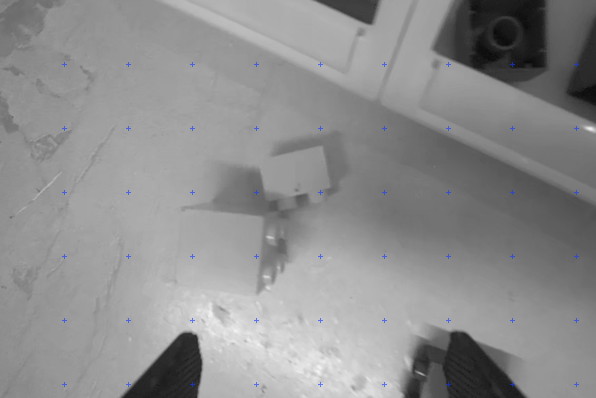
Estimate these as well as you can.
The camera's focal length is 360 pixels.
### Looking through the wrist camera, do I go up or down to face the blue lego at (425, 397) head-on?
Direction: down.

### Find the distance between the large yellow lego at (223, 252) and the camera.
The depth is 153 mm.

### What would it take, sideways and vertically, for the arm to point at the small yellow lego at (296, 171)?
Just 10 mm to the left and 6 mm up.

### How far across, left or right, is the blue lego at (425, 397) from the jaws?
46 mm to the right.

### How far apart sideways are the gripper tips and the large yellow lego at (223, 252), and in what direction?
I'd say 41 mm to the left.

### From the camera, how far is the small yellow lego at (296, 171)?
Somewhere near 167 mm.

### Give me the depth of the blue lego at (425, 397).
That's 155 mm.

